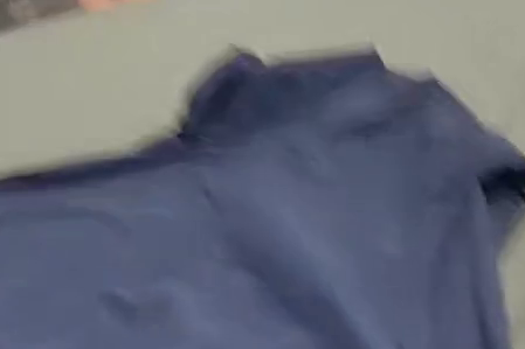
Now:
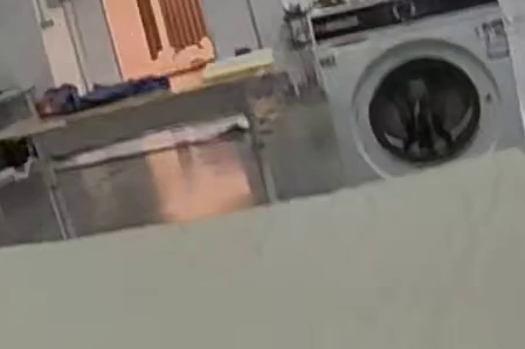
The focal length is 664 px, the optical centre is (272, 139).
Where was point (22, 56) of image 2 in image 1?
out of view
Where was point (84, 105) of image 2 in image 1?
out of view
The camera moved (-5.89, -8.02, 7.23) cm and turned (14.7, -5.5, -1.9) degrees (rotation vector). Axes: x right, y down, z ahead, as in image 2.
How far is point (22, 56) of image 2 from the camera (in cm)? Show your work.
Same point in image 1: out of view, so can't triangulate
Estimated depth ≈ 667.0 cm
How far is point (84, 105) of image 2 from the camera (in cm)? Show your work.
Same point in image 1: out of view, so can't triangulate
Estimated depth ≈ 206.6 cm
